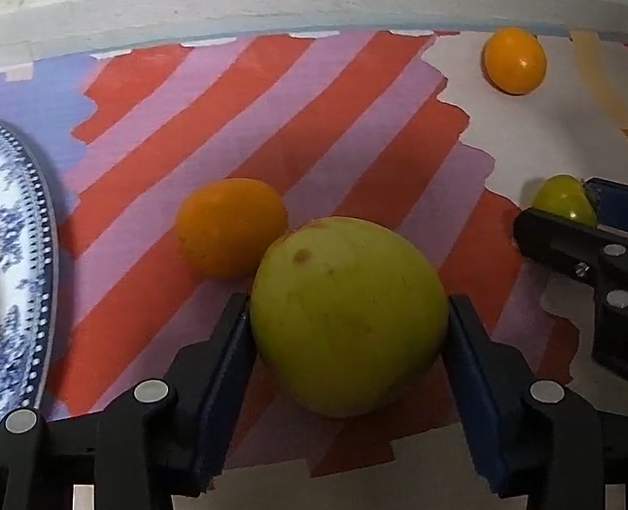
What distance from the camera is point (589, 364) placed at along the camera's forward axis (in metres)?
0.141

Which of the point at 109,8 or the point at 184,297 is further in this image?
the point at 109,8

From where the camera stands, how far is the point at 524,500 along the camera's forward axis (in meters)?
0.117

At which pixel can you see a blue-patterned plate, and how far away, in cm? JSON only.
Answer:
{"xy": [1, 157], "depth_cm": 15.7}

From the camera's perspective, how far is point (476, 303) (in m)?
0.152

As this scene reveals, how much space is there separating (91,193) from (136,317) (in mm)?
57

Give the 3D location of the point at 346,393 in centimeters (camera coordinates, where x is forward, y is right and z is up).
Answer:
(9.7, 0.7, -3.0)

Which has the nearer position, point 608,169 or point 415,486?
point 415,486

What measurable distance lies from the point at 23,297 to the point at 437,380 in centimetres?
13.5

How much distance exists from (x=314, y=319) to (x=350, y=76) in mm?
147

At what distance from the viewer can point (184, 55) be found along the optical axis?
0.199 m

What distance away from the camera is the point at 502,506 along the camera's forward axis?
117 mm

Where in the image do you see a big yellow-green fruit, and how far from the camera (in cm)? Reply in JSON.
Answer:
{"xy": [349, 316], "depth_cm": 9.4}

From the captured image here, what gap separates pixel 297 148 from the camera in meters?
0.183

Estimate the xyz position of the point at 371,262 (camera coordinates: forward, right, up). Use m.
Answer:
(0.100, 0.013, -0.002)

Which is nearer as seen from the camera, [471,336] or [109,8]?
[471,336]

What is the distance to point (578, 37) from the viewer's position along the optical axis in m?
0.229

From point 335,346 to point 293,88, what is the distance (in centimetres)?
14.2

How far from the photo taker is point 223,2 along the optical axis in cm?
18.9
